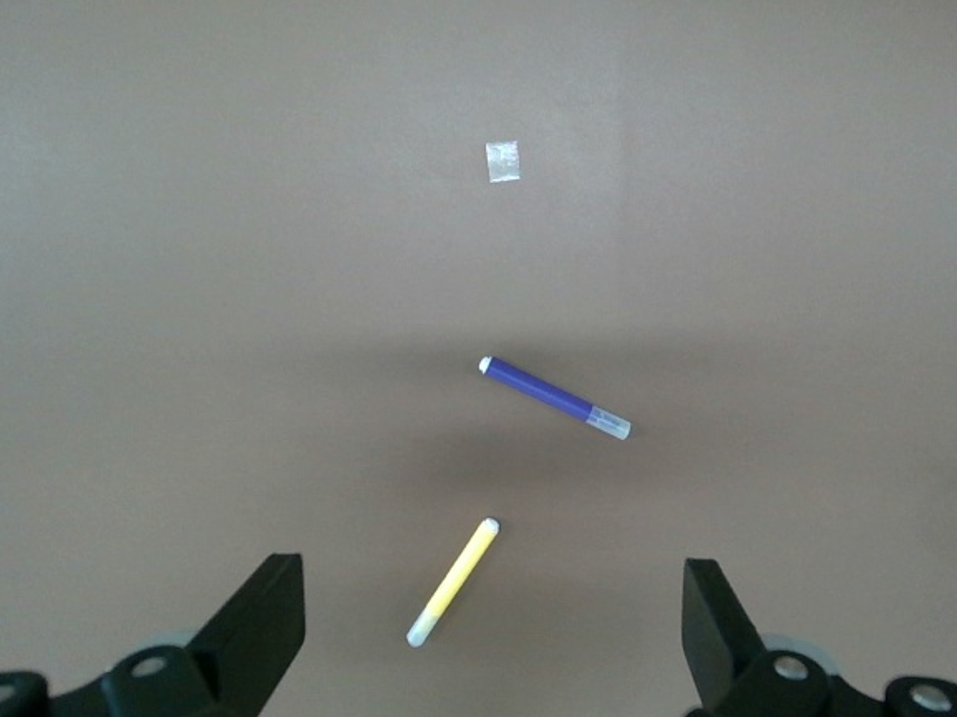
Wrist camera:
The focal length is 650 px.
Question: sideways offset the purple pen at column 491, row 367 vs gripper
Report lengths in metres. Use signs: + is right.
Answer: -0.026

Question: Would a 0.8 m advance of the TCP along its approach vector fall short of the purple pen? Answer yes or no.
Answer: No.

